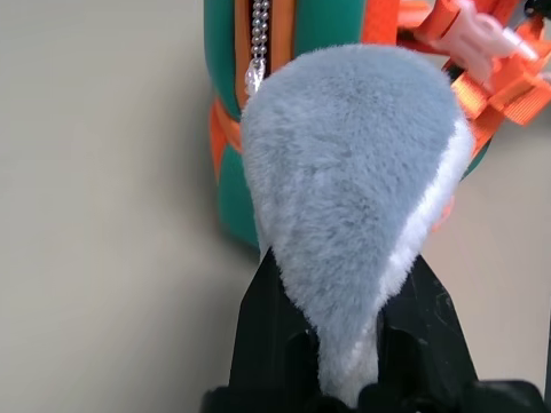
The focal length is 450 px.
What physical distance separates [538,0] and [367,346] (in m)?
0.202

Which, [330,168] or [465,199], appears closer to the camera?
[330,168]

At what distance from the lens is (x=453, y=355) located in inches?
2.91

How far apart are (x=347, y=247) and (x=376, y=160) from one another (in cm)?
1.8

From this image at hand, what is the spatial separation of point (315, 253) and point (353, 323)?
15 millimetres

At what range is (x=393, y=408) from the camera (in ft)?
0.200

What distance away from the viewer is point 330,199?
0.283 ft

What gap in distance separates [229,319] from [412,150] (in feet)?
0.713

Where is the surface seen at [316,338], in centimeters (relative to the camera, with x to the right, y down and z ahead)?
(0.8, 2.5, 8.4)

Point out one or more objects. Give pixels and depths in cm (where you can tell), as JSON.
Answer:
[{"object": "bead chain", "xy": [260, 10]}, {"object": "grey-white plush fish toy", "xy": [344, 183], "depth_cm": 8.7}]

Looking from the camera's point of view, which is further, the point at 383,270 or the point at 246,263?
the point at 246,263

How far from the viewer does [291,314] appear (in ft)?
0.282

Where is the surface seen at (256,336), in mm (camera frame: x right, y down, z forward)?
(-3, 24, 83)

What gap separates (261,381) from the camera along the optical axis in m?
0.075

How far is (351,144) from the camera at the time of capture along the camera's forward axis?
0.292 ft

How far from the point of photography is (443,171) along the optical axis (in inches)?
3.42

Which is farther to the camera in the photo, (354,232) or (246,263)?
(246,263)

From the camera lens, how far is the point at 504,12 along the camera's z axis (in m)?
0.200
